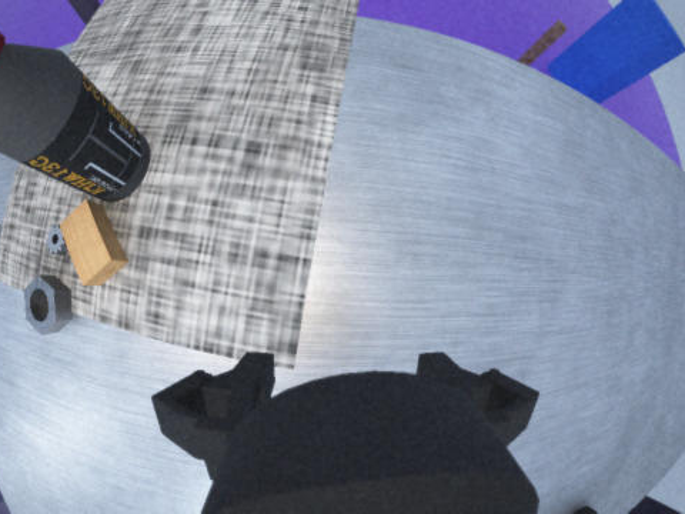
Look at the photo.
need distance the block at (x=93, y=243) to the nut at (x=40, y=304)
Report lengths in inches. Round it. Best guess: 3 inches.
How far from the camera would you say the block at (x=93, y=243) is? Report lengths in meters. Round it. Somewhere near 0.14 meters.
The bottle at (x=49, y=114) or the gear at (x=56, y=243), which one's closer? Going with the bottle.
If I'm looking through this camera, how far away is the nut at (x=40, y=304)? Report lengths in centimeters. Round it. Close to 14 centimeters.
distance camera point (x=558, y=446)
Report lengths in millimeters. Roughly 210 millimeters.
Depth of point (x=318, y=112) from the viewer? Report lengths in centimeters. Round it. It's 20 centimeters away.
